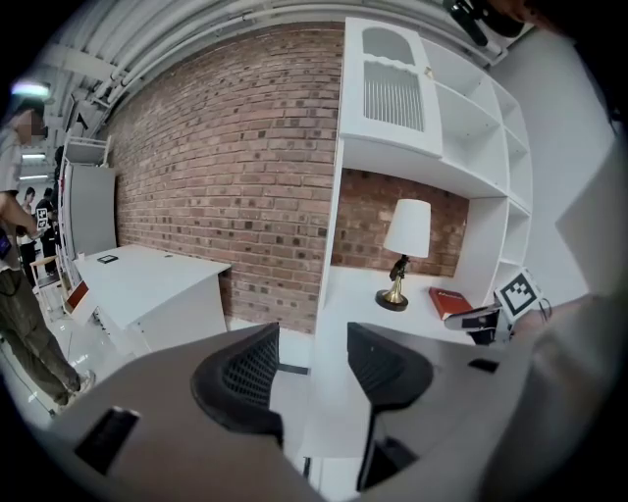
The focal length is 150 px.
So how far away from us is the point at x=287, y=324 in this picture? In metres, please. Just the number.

0.848

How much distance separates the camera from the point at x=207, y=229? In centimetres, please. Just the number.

76.1

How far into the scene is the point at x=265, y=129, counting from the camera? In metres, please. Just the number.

0.613

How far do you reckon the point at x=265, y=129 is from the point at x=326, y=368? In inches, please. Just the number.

37.8

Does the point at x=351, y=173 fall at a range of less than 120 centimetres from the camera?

yes

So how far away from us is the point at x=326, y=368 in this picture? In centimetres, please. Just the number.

25.9

